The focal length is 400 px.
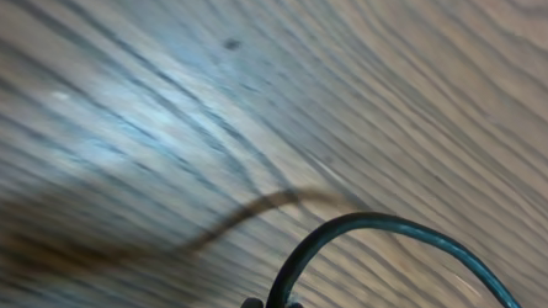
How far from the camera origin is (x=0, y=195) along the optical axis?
86mm

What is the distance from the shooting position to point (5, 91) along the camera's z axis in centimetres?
8.4

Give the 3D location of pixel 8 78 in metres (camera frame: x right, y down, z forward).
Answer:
(-0.055, -0.016, 0.084)

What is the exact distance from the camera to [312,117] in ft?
0.403

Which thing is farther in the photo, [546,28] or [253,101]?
[546,28]

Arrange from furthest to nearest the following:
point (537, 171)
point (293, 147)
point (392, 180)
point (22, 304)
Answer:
point (537, 171) > point (392, 180) > point (293, 147) > point (22, 304)

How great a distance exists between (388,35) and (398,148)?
0.129ft

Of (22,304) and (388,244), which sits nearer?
(22,304)

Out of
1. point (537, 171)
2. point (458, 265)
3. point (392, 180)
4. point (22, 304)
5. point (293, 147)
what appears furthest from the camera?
point (537, 171)

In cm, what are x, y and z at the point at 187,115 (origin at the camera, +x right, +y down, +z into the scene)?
(-2.2, -1.0, 10.3)

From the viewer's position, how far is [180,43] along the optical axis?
0.327 ft

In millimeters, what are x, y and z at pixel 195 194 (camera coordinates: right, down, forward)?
(-21, 11, 108)

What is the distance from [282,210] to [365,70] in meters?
0.052

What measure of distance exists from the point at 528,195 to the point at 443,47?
10.3 cm

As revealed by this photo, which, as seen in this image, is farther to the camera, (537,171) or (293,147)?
(537,171)

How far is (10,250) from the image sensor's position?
0.088 m

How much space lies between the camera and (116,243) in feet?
0.326

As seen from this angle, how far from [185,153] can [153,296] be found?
4.0cm

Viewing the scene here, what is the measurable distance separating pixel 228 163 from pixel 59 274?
0.163 feet

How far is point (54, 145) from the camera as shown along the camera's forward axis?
89 millimetres

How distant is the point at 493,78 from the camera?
165 millimetres

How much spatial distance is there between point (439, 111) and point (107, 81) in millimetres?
117

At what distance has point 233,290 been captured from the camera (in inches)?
4.68
